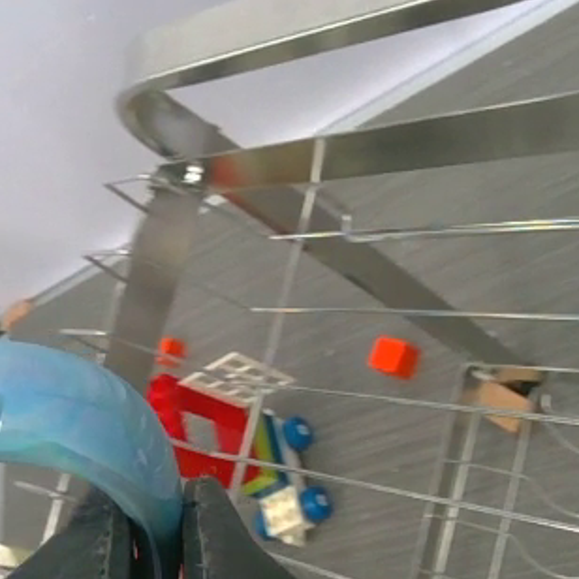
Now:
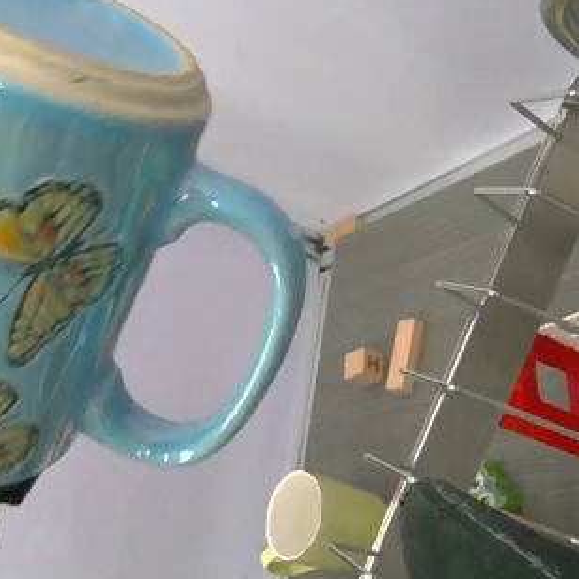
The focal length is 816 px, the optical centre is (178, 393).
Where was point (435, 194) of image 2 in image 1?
[93, 277]
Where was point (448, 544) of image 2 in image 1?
on the gripper
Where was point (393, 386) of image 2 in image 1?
hidden
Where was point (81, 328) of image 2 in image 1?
moved
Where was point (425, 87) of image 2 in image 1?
[72, 182]
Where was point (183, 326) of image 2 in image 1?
out of view
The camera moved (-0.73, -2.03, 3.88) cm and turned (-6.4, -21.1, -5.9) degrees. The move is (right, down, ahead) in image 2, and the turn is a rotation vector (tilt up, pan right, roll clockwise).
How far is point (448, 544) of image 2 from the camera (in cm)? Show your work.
Match in image 1: it moves with the camera, so can't triangulate
Estimated depth ≈ 12.4 cm
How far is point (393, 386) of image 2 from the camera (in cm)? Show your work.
Match in image 1: hidden, so can't triangulate
Estimated depth ≈ 82.9 cm
